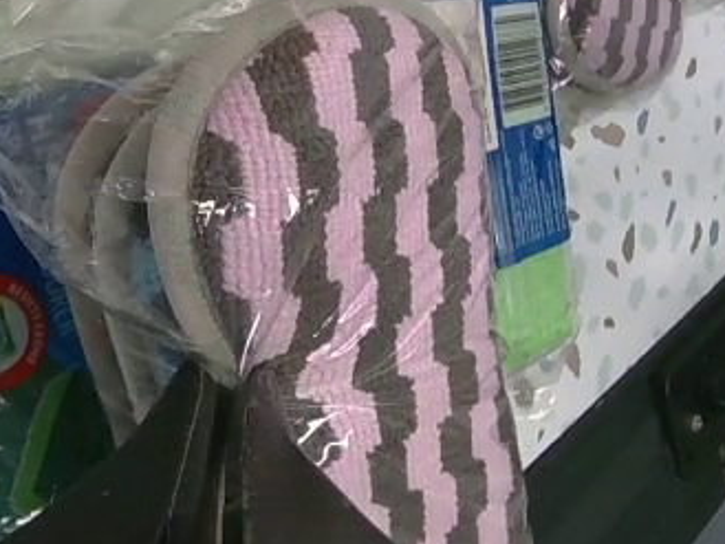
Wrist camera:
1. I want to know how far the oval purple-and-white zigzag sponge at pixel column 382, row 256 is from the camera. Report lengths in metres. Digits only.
0.16
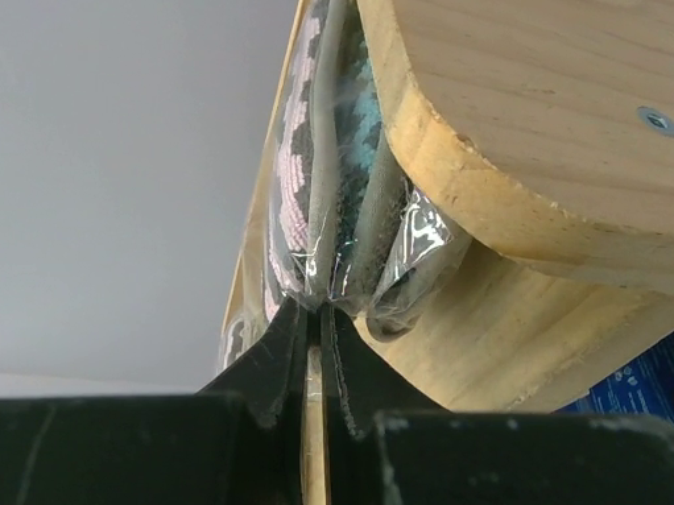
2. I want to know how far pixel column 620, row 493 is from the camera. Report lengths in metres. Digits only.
0.03
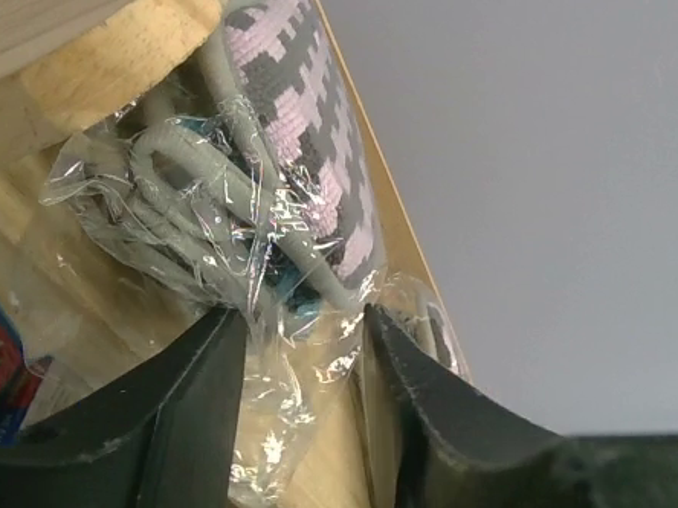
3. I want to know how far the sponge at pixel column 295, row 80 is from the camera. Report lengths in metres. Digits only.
0.15
